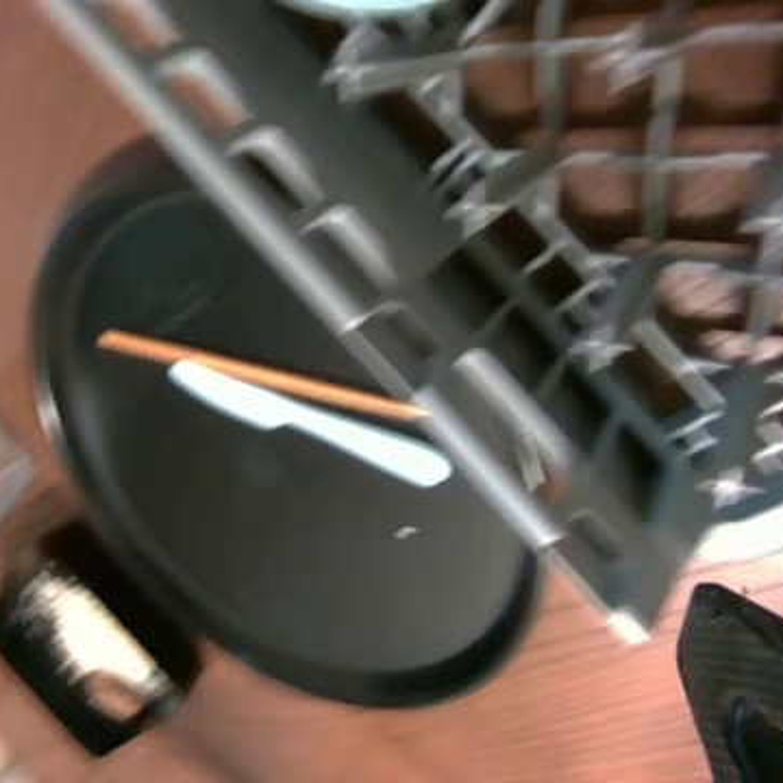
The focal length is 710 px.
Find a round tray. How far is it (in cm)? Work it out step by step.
Location: (355, 577)
Opposite edges: (48, 254), (449, 694)
Span in pixels = √((449 − 48)² + (694 − 254)²) = 595 px
Real span ≈ 36.8 cm
Depth = focal length × real span ÷ span in pixels = 710 × 36.8 ÷ 595 = 43.9 cm
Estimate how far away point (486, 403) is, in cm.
25.6
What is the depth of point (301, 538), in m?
0.449
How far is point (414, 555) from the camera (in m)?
0.402
